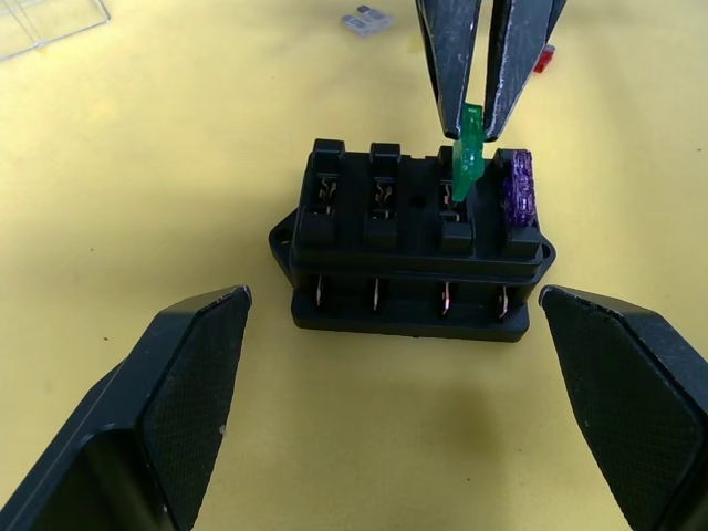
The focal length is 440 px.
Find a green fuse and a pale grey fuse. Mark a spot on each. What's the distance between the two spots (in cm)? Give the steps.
Green fuse: at (468, 154), depth ≈ 9.5 cm
Pale grey fuse: at (365, 19), depth ≈ 18.8 cm
Difference across the image ≈ 8.5 cm
Depth difference = 18.8 − 9.5 = 9.3 cm
Straight-line distance = √(difference across the image² + depth difference²) = √(8.5² + 9.3²) = 12.6 cm
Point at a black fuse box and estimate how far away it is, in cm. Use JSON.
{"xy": [415, 239], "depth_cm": 10.5}
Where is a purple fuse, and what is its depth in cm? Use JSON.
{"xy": [517, 188], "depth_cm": 10.2}
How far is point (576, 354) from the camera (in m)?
0.09
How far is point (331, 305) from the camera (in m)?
0.12
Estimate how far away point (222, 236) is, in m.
0.13
